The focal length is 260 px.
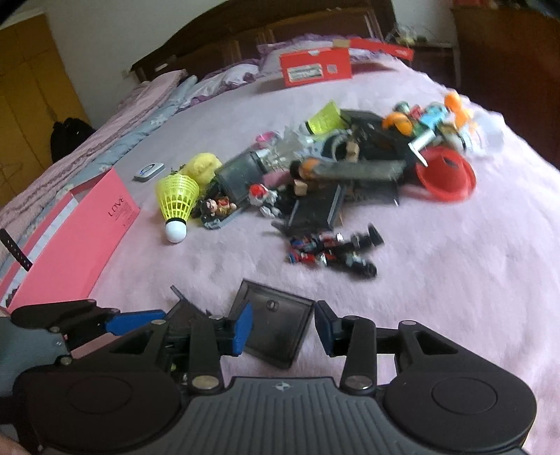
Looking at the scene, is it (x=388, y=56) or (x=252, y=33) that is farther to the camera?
(x=252, y=33)

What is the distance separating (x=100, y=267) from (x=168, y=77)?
1.706 metres

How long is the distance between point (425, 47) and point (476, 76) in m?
0.385

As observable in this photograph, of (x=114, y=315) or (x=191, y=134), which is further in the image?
(x=191, y=134)

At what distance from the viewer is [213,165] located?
32.8 cm

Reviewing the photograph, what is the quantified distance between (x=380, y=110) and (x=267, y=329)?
47.7 cm

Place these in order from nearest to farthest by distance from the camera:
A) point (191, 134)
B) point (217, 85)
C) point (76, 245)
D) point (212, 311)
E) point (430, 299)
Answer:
point (430, 299), point (212, 311), point (76, 245), point (191, 134), point (217, 85)

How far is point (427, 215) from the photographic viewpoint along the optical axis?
0.714 feet

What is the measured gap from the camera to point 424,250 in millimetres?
192

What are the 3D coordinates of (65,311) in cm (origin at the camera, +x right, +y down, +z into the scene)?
(-16.6, 5.2, 14.1)

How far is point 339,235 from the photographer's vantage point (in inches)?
8.61

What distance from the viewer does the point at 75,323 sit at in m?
0.136

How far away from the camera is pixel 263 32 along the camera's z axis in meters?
1.363

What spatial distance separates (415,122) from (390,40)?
1.594m

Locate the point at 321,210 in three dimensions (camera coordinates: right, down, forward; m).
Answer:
(0.033, -0.028, 0.225)

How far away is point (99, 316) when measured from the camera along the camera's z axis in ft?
0.518

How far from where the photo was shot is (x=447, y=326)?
142mm

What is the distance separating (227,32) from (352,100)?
5.228 ft

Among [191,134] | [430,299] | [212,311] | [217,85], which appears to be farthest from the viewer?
[217,85]

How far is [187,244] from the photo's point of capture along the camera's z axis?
0.290m

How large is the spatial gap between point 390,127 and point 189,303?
0.954 ft

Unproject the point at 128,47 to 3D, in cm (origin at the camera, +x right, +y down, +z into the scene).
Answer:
(-138.0, -173.7, 150.2)
